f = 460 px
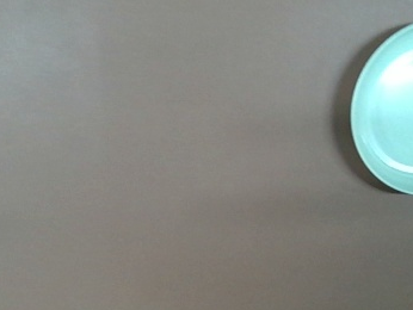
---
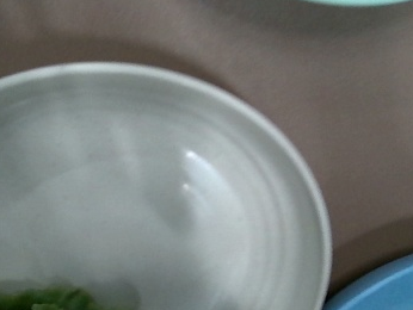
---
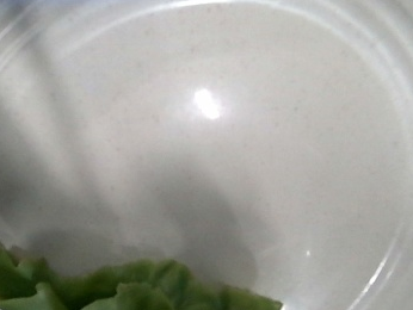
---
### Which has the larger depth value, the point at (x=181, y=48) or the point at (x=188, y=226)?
point at (x=188, y=226)

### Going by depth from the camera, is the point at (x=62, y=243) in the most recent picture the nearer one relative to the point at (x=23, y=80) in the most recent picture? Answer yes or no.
No.

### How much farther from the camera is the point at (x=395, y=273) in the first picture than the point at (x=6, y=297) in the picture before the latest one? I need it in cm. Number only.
39.1

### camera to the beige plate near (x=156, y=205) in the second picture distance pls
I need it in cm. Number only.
20.3

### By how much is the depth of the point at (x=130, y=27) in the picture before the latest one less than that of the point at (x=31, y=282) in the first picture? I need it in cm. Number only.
37.5

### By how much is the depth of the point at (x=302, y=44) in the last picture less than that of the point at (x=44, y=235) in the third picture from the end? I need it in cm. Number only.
41.1

